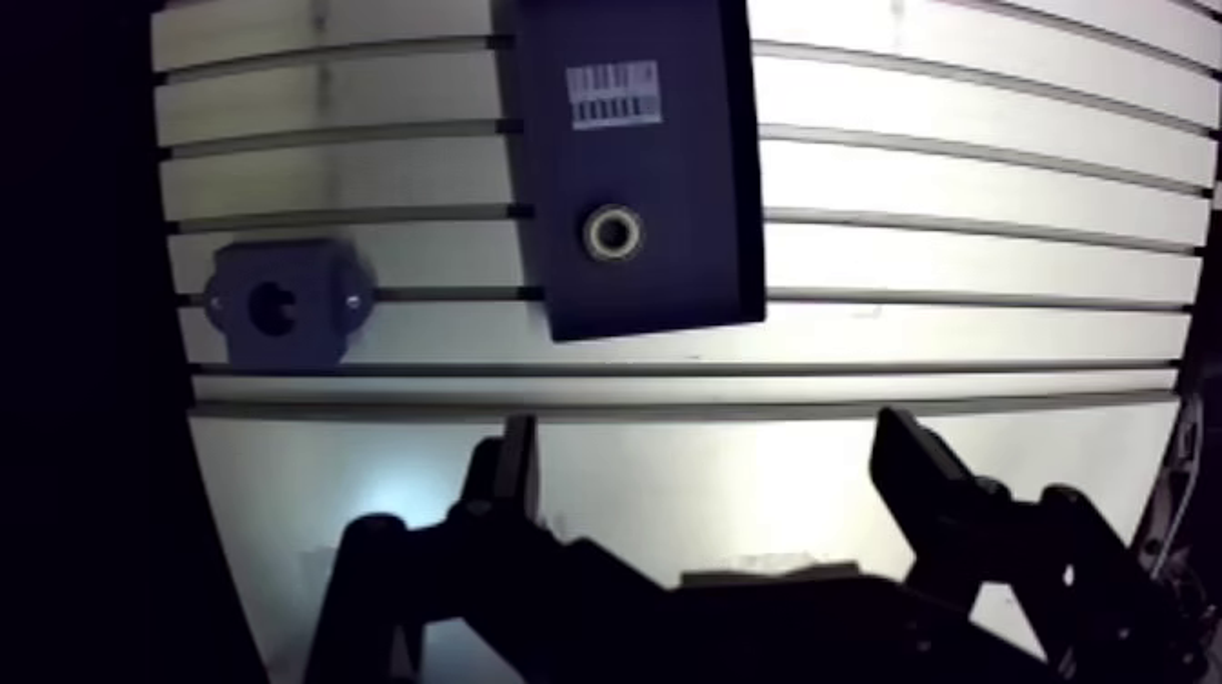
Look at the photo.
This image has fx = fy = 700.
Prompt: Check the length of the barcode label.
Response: 5.3 centimetres.

